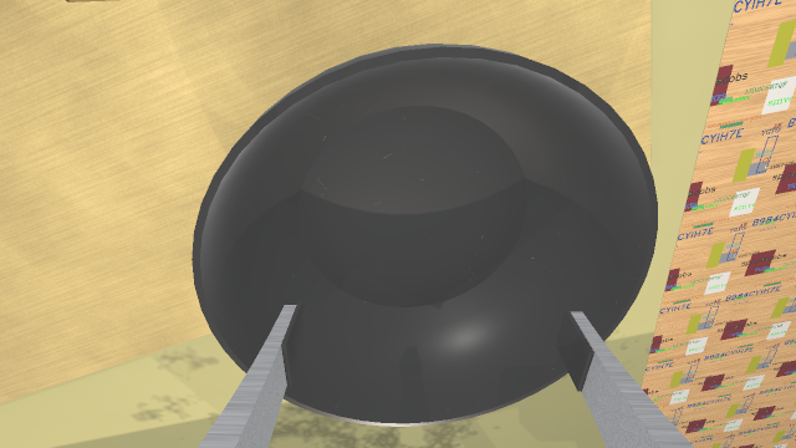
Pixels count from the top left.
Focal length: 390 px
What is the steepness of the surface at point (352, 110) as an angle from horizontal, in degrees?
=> 39 deg
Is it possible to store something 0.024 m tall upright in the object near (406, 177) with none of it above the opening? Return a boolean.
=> true
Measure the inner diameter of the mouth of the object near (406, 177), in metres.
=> 0.153 m
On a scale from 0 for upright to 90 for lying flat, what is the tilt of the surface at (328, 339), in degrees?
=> 32 deg
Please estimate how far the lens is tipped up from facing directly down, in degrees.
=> 31 deg
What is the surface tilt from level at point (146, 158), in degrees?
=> 0 deg
